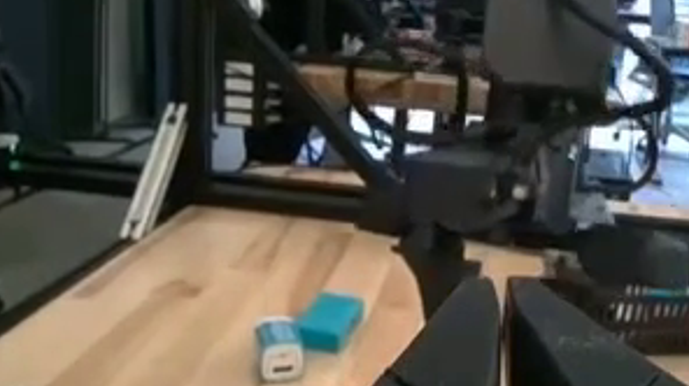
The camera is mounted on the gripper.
**Question:** How much more distant from the viewpoint is pixel (140, 277) than pixel (280, 377)? Tell me briefly.
**Answer:** Depth difference is 149 millimeters.

**Question:** Please compare pixel (410, 352) and pixel (203, 10) and say which is nearer to the camera. Tell me briefly.
**Answer:** Pixel (410, 352) is closer.

**Question:** How far into the scene is pixel (357, 43), counting from the camera? Tell me briefly.
**Answer:** It's 2037 millimeters away.

**Question:** I'd like to know which is nearer the camera: pixel (110, 219) or pixel (487, 161). Tell me briefly.
**Answer:** Pixel (487, 161).

